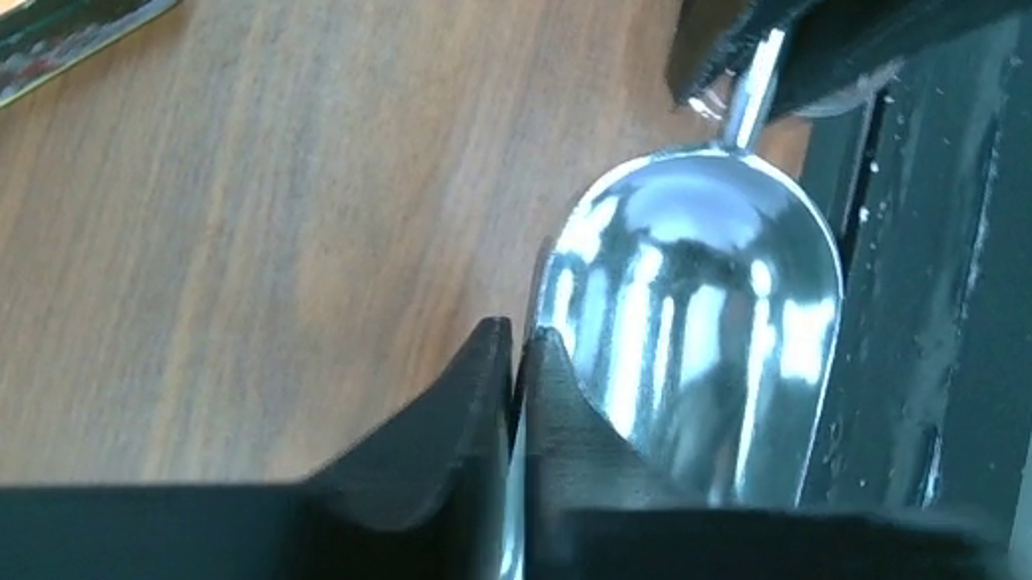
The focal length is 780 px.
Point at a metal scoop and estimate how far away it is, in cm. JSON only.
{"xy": [690, 288], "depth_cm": 13.8}
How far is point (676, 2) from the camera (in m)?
0.352
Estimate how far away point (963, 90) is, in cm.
37.8
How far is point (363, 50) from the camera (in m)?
0.318
